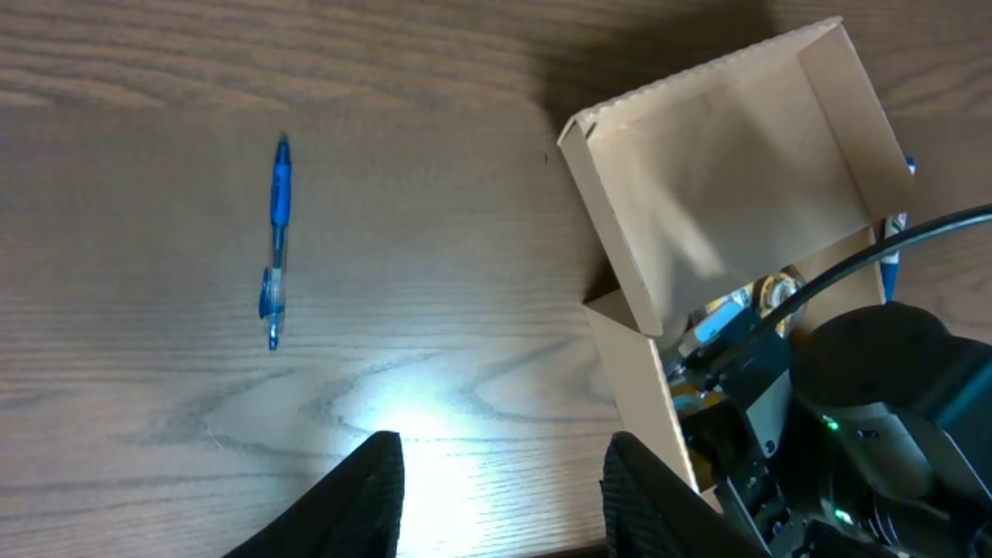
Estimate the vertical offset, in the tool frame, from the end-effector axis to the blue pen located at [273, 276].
For the arm to point straight at the blue pen located at [273, 276], its up/down shift in the gripper's own frame is 0.08 metres down.

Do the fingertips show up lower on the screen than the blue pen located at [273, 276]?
Yes.

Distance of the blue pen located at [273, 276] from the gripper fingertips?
The straight-line distance between the gripper tips and the blue pen located at [273, 276] is 0.30 metres.

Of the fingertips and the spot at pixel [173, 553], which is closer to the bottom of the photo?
The spot at pixel [173, 553] is closer to the bottom edge than the fingertips.

